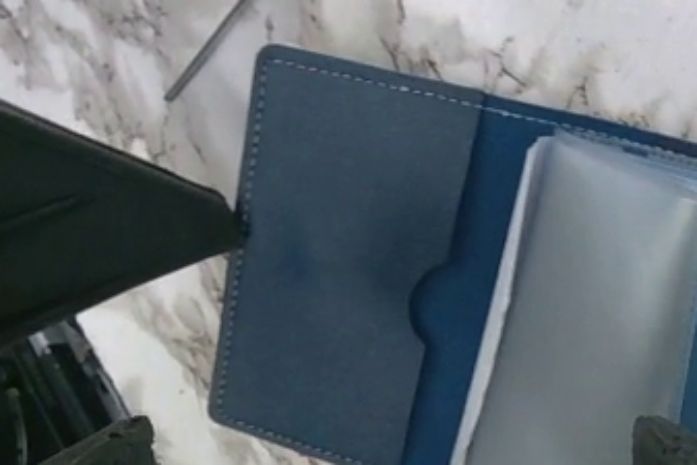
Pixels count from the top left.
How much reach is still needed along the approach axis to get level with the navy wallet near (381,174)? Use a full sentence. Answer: Looking down the gripper's axis, the fingertips are behind the navy wallet near (381,174) by 7.3 centimeters.
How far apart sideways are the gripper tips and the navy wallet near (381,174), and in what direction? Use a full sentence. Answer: To be in line with the navy wallet near (381,174), the fingertips should slide 0.4 centimeters to the left.
